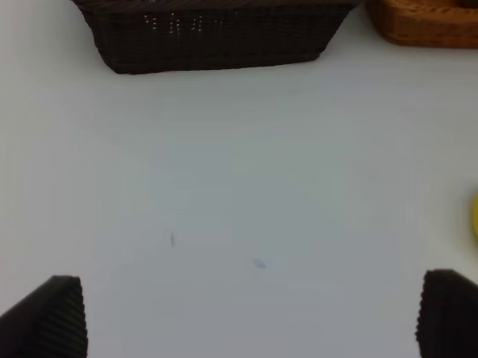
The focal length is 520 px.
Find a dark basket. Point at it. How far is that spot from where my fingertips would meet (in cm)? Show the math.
Where the fingertips would meet: pixel (250, 288), depth ≈ 12.4 cm
Dark basket: pixel (287, 24), depth ≈ 52.2 cm
Ahead = object depth - fingertip depth = 52.2 - 12.4 = 39.8 cm
Right of the fingertips ≈ 4.7 cm
Down from the fingertips ≈ -16.5 cm
Straight-line distance = sqrt(ahead^2 + right^2 + down^2) = sqrt(39.8^2 + 4.7^2 + (-16.5)^2) = 43.3 cm
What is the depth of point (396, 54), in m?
0.634
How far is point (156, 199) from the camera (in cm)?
44.6
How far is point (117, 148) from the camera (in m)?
0.474
